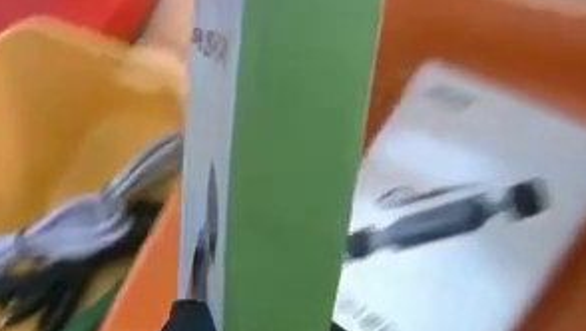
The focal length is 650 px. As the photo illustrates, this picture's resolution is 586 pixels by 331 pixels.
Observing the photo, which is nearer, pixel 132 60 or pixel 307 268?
pixel 307 268

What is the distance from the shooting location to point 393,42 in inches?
11.04

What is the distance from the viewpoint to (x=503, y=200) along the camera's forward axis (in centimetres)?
25.9

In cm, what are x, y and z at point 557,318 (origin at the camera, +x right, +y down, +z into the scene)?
(9.2, 5.5, 24.3)

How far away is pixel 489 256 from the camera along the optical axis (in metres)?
0.26

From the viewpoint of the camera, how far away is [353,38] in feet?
0.22

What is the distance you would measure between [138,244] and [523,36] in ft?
0.63

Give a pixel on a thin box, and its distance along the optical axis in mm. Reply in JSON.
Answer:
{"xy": [282, 132], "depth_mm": 69}

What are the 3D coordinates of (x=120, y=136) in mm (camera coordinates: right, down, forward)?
(-96, -16, 351)

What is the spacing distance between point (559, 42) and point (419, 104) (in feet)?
0.19

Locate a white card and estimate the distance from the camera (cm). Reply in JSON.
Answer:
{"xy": [477, 252], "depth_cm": 25.6}

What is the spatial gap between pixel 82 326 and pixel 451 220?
0.18m

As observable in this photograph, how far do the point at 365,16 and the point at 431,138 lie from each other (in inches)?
8.36

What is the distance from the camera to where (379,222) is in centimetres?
26.9

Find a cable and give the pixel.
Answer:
(34, 252)

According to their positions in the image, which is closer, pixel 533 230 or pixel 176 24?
pixel 533 230

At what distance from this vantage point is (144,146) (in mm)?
339

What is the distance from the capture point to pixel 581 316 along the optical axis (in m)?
0.24

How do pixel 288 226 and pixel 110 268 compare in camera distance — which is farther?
pixel 110 268

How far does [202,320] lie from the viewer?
3.70 inches
